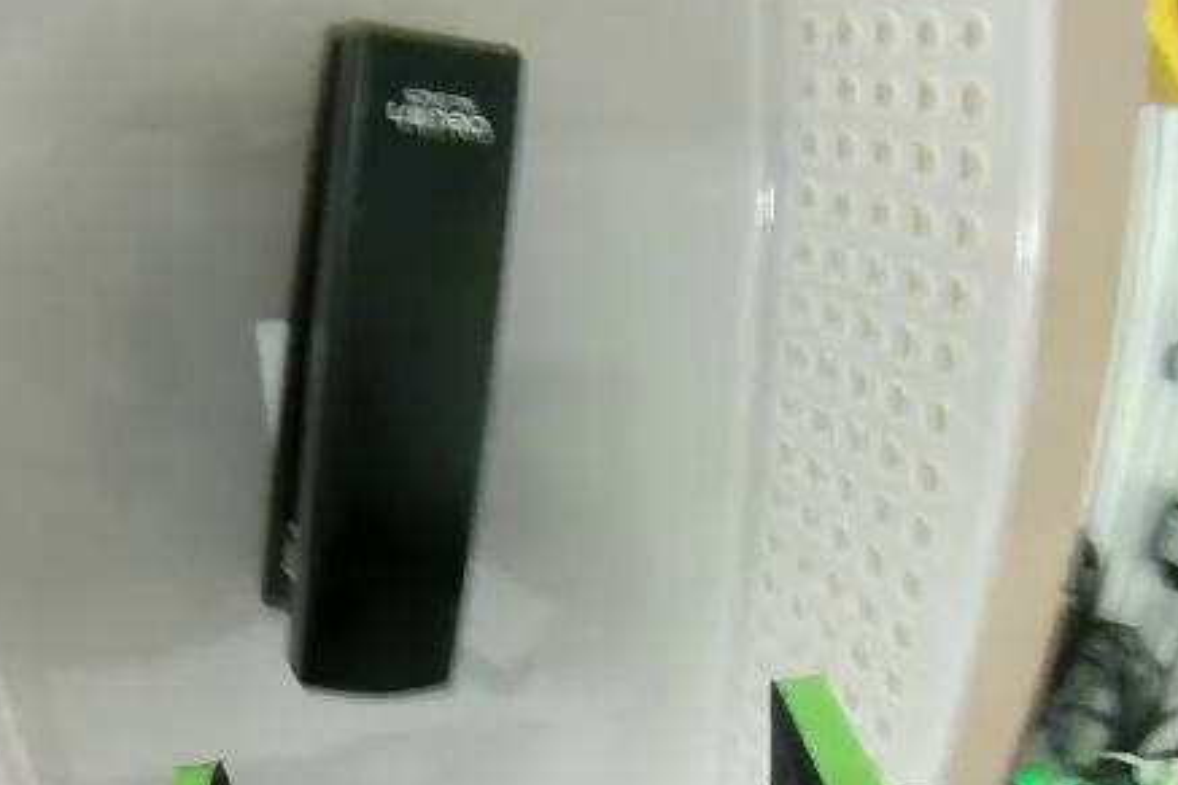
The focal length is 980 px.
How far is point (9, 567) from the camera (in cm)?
19.2
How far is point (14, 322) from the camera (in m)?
0.176
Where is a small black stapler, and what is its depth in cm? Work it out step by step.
Position in the image: (394, 354)
Edge pixels: (351, 695), (425, 33)
Apparent span = sqrt((425 - 351)**2 + (695 - 33)**2) = 666 px
Physical span ~ 10.9 cm
Depth = focal length * physical span / apparent span = 980 * 10.9 / 666 = 16.0 cm
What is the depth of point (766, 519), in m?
0.232
